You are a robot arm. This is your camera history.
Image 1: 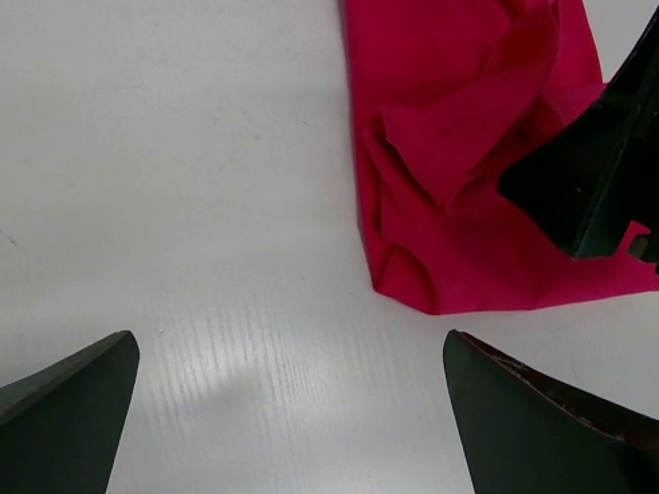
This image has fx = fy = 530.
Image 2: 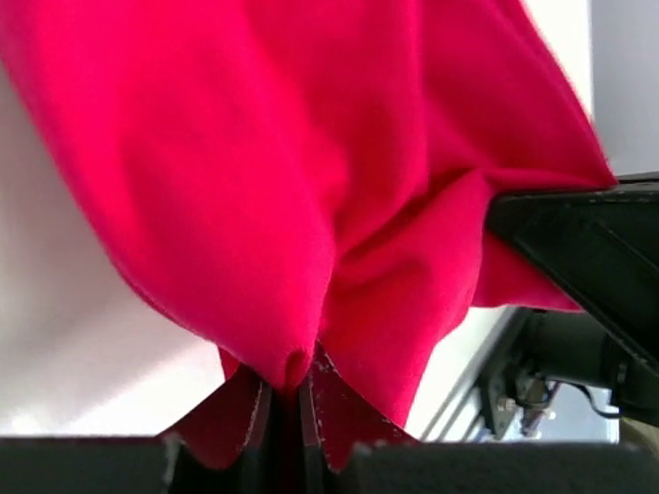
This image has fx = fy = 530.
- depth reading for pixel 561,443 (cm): 3.5
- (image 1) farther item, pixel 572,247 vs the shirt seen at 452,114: shirt seen at 452,114
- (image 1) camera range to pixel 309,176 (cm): 28.6
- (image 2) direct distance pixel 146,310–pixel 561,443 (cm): 16.3
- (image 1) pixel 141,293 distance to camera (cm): 23.9
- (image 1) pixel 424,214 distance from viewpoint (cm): 27.7
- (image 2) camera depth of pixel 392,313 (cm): 16.3
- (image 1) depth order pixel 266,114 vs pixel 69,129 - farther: pixel 266,114
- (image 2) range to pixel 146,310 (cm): 17.7
